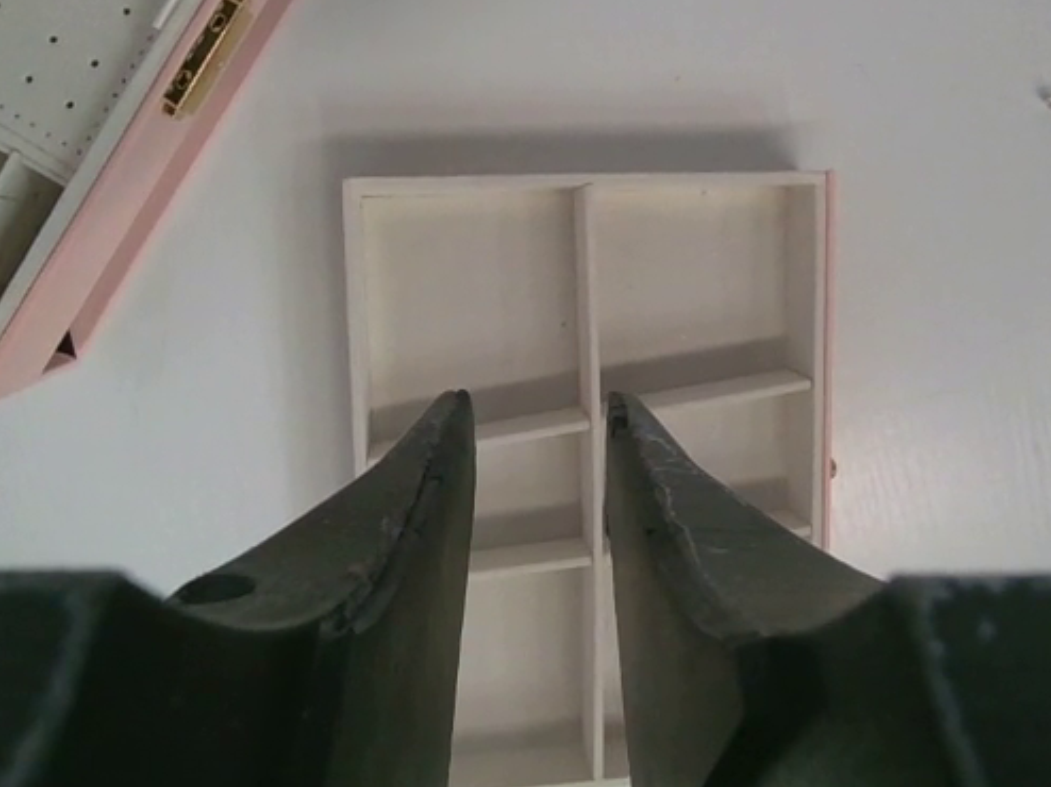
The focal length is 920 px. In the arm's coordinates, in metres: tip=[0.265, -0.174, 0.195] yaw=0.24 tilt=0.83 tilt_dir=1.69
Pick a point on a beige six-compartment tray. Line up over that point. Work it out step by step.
Beige six-compartment tray: at (460, 292)
Going straight down, the gripper lands at: (474, 322)
Gap right in the picture ≈ -0.005 m
Gap up in the picture ≈ 0.010 m
Picture right, in the arm's axes = (cos(yaw), sin(yaw)) = (cos(0.24), sin(0.24)) = (0.971, 0.238)
Picture up, in the arm's axes = (-sin(yaw), cos(yaw)) = (-0.238, 0.971)
Move = gap right × picture right + gap up × picture up = -0.005 × (0.971, 0.238) + 0.010 × (-0.238, 0.971) = (-0.007, 0.009) m
New position = tip + move = (0.265, -0.174) + (-0.007, 0.009) = (0.258, -0.165) m
Distance to move = √((-0.007)² + 0.009²) = 0.011 m
Lined up already (within 0.02 m)? 0.011 < 0.02, so yes
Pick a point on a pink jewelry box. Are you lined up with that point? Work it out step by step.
Pink jewelry box: at (173, 90)
Going straight down, the gripper lands at: (474, 322)
Gap right in the picture ≈ -0.084 m
Gap up in the picture ≈ 0.069 m
Picture right, in the arm's axes = (cos(yaw), sin(yaw)) = (cos(0.24), sin(0.24)) = (0.971, 0.238)
Picture up, in the arm's axes = (-sin(yaw), cos(yaw)) = (-0.238, 0.971)
Move = gap right × picture right + gap up × picture up = -0.084 × (0.971, 0.238) + 0.069 × (-0.238, 0.971) = (-0.098, 0.047) m
New position = tip + move = (0.265, -0.174) + (-0.098, 0.047) = (0.167, -0.127) m
Distance to move = √((-0.098)² + 0.047²) = 0.109 m
Lined up (within 0.02 m)? 0.109 ≥ 0.02, so no
